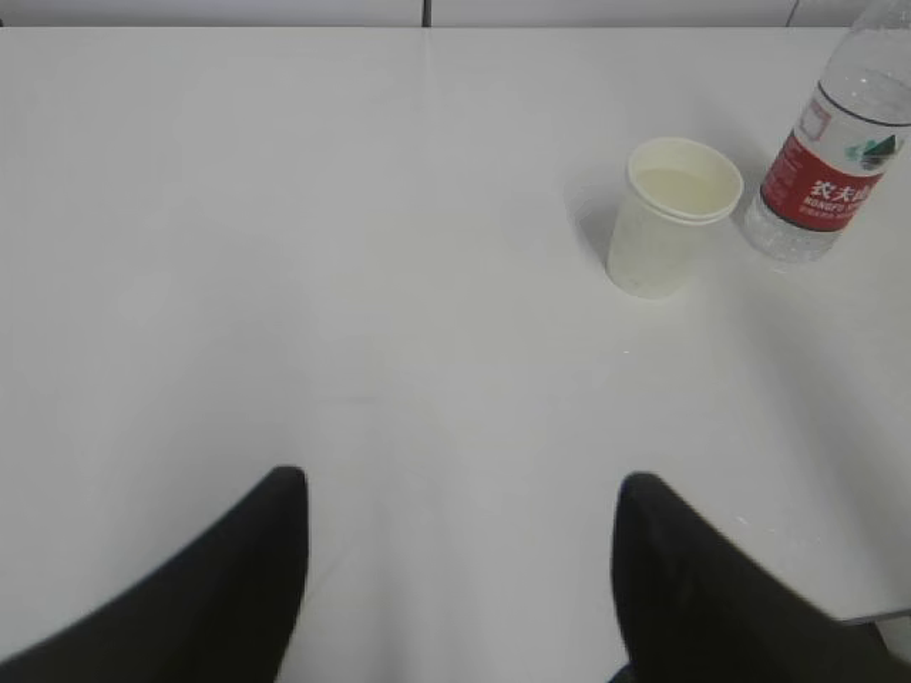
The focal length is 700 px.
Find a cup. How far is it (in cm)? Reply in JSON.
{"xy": [669, 218], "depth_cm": 39.9}
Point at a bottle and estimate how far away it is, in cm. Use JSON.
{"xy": [831, 164], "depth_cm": 43.0}
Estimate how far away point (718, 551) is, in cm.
9.2
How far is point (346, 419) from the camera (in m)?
0.39
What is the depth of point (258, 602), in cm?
9.3
